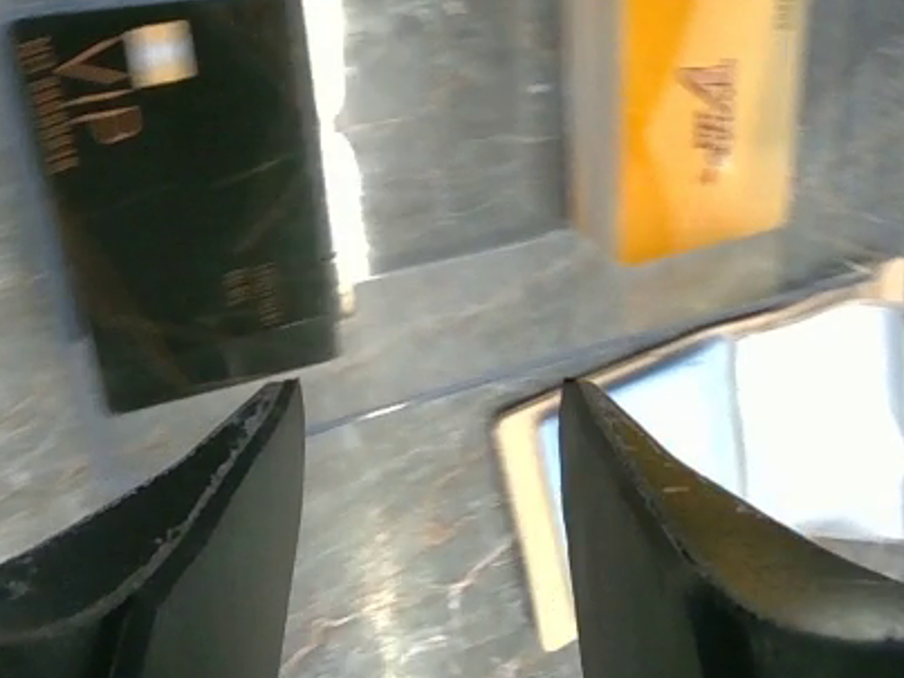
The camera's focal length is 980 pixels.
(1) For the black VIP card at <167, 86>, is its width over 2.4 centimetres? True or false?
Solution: True
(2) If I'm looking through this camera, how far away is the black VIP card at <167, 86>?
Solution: 18.5 centimetres
